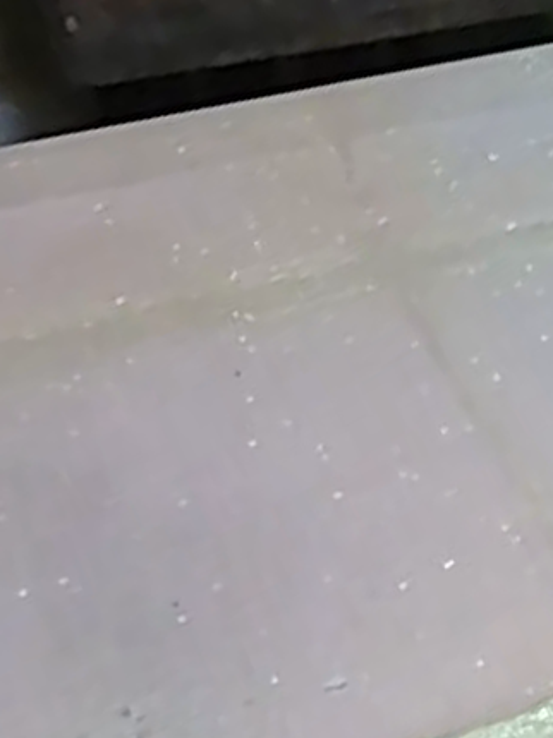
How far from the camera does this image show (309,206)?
0.732 meters

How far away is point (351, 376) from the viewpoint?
2.168 ft

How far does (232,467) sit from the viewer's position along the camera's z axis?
2.041 ft

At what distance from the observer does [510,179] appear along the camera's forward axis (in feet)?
2.437

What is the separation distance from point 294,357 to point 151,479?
10.1cm

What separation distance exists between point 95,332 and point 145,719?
0.732ft

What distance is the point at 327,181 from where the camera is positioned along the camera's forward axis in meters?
0.747

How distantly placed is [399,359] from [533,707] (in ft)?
0.659

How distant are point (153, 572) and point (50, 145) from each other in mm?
298

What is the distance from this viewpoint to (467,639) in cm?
55.9

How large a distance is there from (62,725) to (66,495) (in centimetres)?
11.8

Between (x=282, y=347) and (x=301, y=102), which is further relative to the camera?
(x=301, y=102)

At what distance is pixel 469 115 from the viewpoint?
2.545 ft

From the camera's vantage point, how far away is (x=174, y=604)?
574mm

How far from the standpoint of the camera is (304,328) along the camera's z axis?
26.82 inches

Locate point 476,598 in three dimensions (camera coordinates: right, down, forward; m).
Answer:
(0.089, 0.101, 0.574)

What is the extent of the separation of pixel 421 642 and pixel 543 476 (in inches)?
4.24

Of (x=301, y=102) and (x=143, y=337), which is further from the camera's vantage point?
(x=301, y=102)

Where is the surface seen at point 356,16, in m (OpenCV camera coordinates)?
(0.055, -0.242, 0.880)

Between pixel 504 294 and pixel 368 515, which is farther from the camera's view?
pixel 504 294

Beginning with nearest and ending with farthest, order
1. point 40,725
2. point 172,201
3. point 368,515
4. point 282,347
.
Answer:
point 40,725
point 368,515
point 282,347
point 172,201

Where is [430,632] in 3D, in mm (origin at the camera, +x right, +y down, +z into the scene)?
(67, 114, 564)

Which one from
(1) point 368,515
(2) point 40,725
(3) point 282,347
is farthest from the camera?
(3) point 282,347
